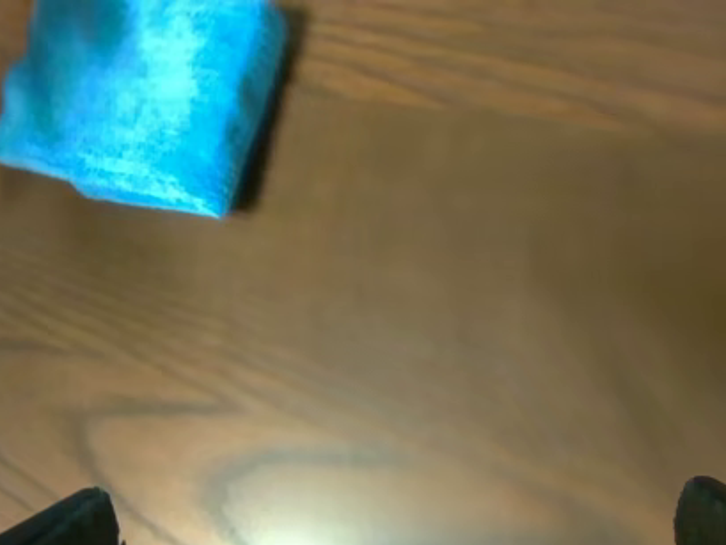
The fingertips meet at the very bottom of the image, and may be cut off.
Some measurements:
Q: How far is the cloth at pixel <137, 86> from the tool's pointing line, up or down, in the wrist camera image?
A: Roughly 5.6 centimeters up.
Q: How far must the jaws travel forward to reach the level of the cloth at pixel <137, 86>?
A: Approximately 26.2 centimeters.
Q: Should the TCP slide left or right to align with the cloth at pixel <137, 86>?
A: left
